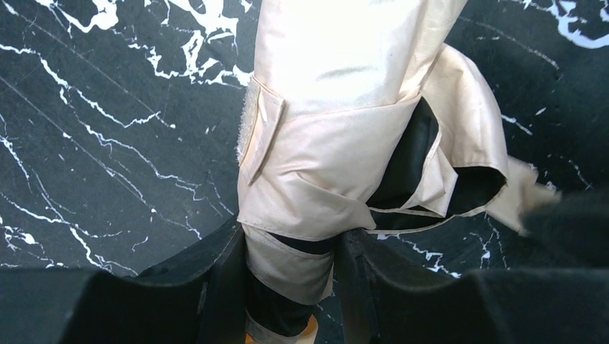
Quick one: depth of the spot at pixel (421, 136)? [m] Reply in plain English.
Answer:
The distance from the camera to the spot at pixel (421, 136) is 0.110 metres.
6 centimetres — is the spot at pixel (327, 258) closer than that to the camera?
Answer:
No.
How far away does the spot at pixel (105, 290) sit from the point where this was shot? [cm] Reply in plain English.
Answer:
The distance from the camera to the spot at pixel (105, 290) is 3.5 centimetres.
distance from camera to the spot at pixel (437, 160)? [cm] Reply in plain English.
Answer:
The spot at pixel (437, 160) appears at a camera distance of 10.8 centimetres.
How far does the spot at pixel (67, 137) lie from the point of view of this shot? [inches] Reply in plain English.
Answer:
The spot at pixel (67, 137) appears at a camera distance of 6.3 inches.
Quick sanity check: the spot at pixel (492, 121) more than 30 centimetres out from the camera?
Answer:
No.
